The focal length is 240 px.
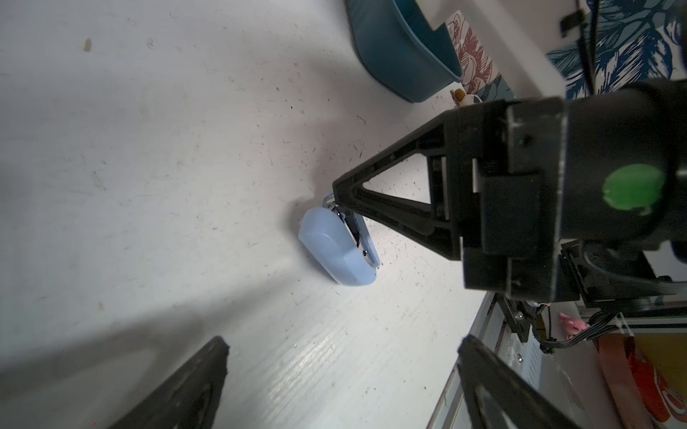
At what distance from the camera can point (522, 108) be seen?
0.07m

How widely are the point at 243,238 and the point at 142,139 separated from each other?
67 millimetres

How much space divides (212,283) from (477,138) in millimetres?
136

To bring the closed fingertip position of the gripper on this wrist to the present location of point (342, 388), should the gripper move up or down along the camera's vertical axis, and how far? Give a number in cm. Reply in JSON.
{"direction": "down", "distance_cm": 5.2}

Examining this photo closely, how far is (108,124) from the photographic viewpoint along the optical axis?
114 mm

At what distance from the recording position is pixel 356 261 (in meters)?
0.15

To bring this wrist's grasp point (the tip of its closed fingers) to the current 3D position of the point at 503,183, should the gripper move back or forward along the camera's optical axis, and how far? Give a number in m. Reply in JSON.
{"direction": "back", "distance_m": 0.018}

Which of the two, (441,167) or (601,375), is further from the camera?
(601,375)

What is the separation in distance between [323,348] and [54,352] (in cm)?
11.4

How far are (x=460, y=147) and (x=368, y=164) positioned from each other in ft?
0.16

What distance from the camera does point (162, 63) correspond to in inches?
5.47

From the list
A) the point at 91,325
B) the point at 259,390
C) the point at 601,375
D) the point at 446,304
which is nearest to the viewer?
the point at 91,325

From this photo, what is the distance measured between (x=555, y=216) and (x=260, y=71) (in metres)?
0.20

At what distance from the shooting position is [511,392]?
67 mm

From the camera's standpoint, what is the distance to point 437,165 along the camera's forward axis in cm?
11.5

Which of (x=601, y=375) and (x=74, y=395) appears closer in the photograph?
(x=74, y=395)

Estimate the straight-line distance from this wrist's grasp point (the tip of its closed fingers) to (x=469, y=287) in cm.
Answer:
5.7

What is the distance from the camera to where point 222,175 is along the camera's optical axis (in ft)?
0.46

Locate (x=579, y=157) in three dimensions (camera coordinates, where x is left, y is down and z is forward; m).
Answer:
(-0.084, -0.017, 0.085)

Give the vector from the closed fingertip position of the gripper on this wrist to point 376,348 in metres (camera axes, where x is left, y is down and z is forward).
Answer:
(-0.026, 0.042, 0.079)

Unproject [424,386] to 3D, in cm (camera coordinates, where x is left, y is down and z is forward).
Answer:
(-6.5, 13.1, 19.2)

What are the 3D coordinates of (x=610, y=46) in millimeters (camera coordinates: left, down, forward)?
(-511, -289, 458)

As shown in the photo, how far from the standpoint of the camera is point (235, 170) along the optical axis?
5.76 inches

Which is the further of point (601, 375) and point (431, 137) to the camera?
point (601, 375)

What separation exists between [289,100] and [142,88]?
0.10m

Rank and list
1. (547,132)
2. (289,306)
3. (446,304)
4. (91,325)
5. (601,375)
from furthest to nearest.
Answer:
(601,375), (446,304), (289,306), (91,325), (547,132)

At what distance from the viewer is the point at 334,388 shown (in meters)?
0.14
